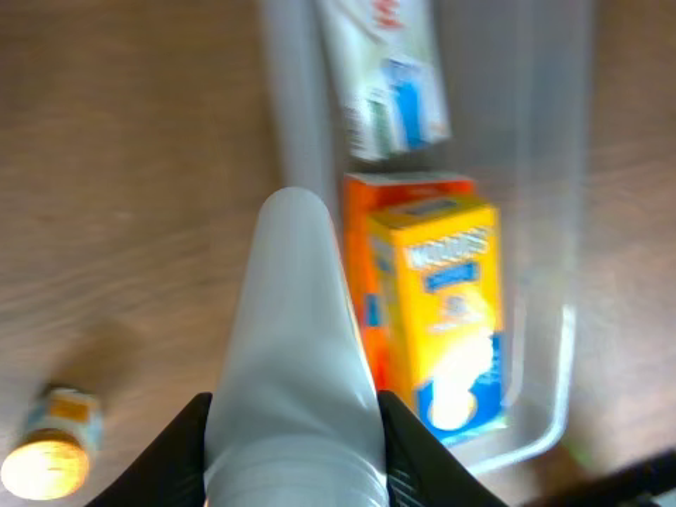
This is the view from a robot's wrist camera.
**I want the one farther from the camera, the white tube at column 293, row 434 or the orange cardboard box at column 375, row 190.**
The orange cardboard box is further away.

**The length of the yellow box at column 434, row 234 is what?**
Roughly 139 millimeters at its longest.

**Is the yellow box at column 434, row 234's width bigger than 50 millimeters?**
Yes

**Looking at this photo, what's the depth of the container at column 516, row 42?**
300 millimeters.

